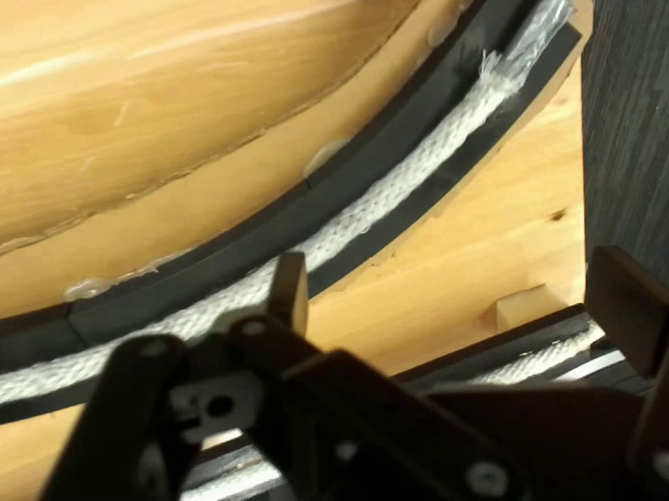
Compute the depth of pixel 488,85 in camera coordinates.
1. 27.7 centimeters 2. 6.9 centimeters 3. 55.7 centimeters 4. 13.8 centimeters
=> 1.
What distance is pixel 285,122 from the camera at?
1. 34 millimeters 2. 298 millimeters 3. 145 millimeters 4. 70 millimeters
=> 2.
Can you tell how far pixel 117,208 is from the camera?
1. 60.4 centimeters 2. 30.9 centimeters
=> 2.
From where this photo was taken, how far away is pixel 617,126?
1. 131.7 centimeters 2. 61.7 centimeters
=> 1.
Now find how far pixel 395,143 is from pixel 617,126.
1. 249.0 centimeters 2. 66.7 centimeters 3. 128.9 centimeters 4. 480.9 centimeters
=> 3.
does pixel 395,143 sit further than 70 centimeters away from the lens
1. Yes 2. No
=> 2.
